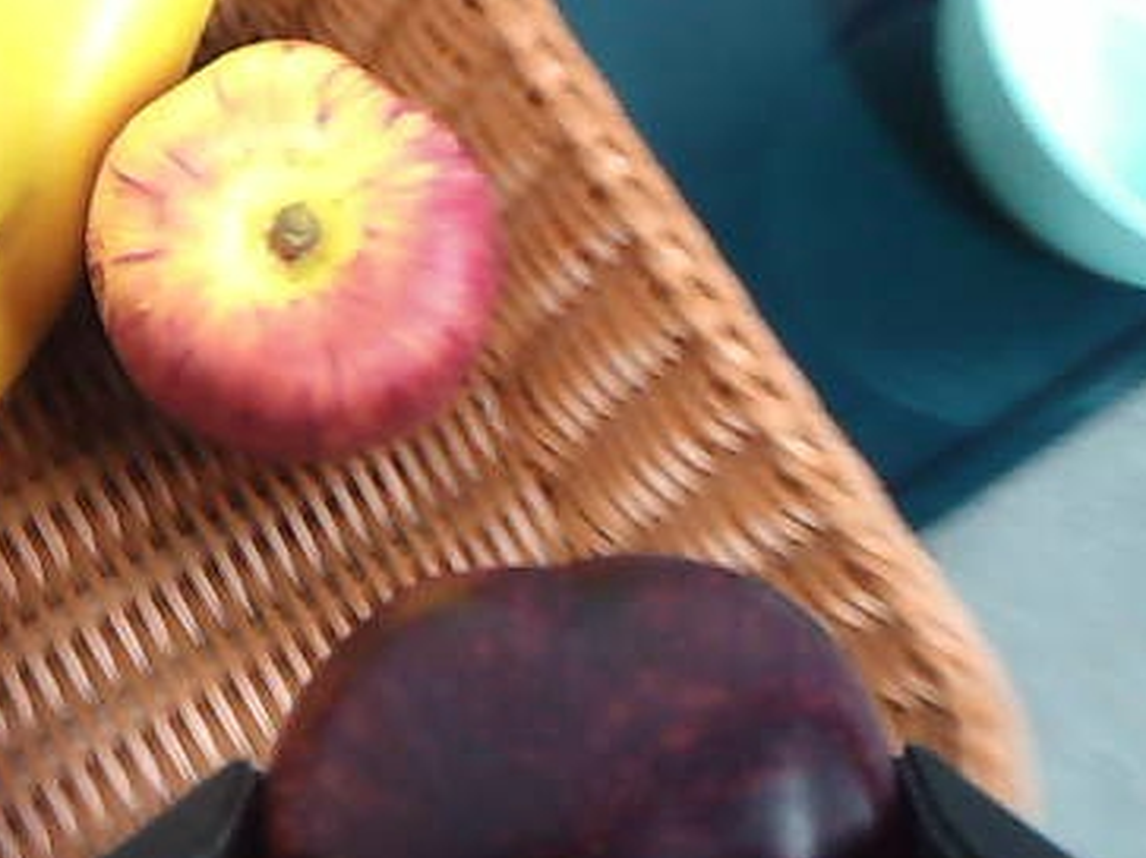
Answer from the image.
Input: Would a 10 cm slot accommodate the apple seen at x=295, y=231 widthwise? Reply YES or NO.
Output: YES
